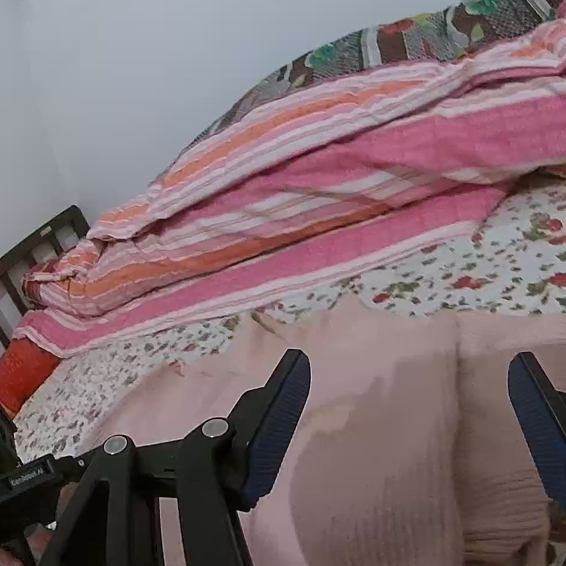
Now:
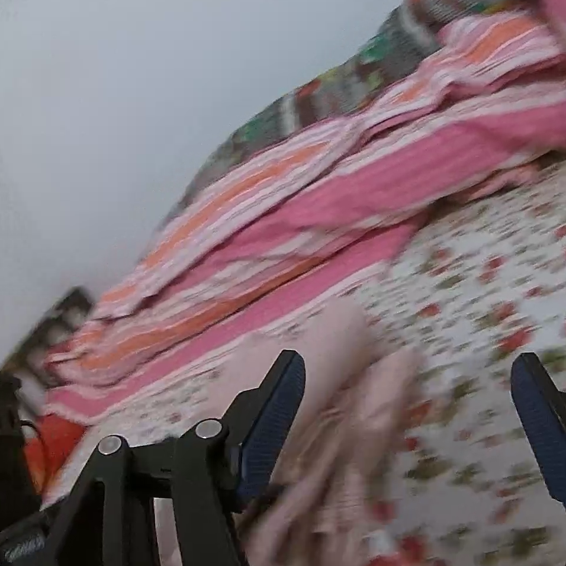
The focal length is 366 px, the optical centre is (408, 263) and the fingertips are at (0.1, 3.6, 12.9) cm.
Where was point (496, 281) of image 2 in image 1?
out of view
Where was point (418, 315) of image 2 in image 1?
[544, 284]
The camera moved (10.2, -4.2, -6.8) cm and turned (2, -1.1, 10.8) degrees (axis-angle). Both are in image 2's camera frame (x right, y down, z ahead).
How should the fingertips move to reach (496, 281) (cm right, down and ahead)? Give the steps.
Match in image 1: out of view, so can't triangulate
Depth: about 30.7 cm
Right of the camera = (x - centre x) * depth / focal length = (496 - 408) * 30.7 / 366 = 7.4 cm
Down from the camera = (y - centre y) * depth / focal length = (281 - 263) * 30.7 / 366 = 1.5 cm
From the fingertips = (right, down, depth) - fingertips = (7.4, 1.5, 30.7) - (0.1, 3.6, 12.9) = (7.3, -2.1, 17.8) cm
If I closed now, would that point be between the fingertips? no
